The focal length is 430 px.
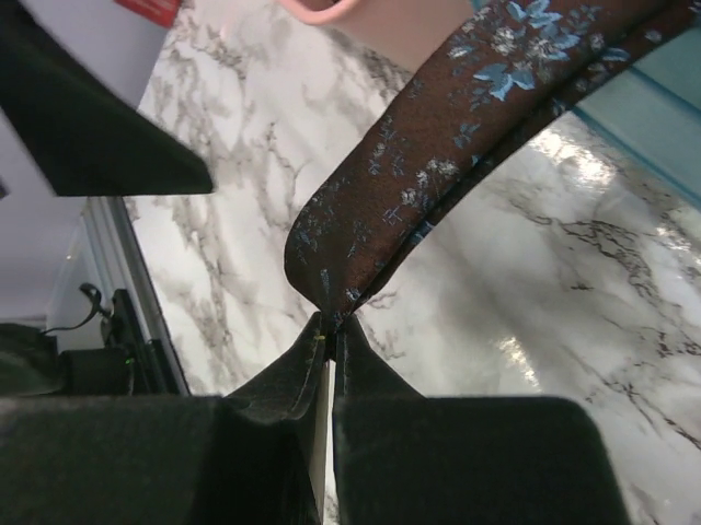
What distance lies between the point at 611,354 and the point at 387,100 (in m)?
0.173

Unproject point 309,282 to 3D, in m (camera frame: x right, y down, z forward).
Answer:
(-0.013, 0.005, 0.125)

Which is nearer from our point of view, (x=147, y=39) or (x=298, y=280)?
(x=298, y=280)

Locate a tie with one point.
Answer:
[438, 153]

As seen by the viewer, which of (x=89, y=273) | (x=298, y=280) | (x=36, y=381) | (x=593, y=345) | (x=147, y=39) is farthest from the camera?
(x=89, y=273)

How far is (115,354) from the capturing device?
425 mm

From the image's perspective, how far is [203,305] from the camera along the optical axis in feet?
1.201

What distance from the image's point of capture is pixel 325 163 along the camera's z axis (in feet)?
0.908

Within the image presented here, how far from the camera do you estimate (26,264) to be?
2.021 feet

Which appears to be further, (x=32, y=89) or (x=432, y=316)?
(x=432, y=316)

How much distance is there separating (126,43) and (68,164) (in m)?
0.405

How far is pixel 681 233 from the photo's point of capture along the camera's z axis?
0.494 feet

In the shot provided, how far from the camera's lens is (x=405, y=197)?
0.105 meters

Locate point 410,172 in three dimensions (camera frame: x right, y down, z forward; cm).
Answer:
(1.4, -2.3, 10.5)

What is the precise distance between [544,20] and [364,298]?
0.076 metres

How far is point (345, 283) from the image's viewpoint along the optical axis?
11.3 cm

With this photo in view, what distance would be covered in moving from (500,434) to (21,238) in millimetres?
726

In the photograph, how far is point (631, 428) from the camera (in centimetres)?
15.6
